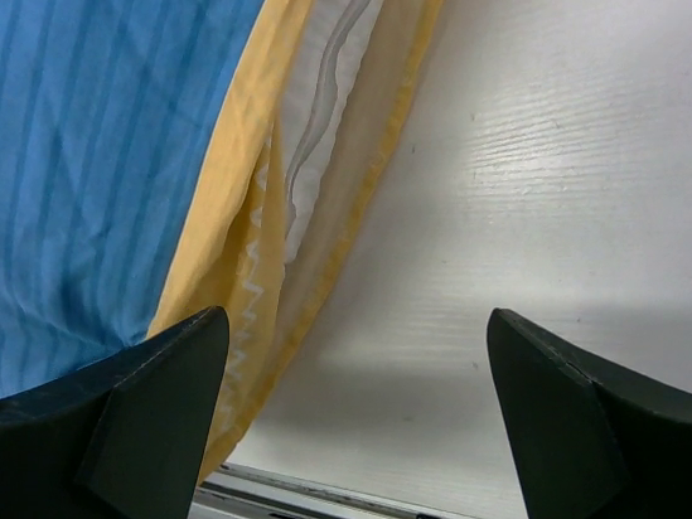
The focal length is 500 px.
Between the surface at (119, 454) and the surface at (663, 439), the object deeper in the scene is the surface at (119, 454).
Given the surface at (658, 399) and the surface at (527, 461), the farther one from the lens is the surface at (527, 461).
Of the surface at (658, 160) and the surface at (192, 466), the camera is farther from the surface at (658, 160).
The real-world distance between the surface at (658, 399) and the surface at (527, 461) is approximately 1.7 inches.
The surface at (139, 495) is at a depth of 3.7 inches.
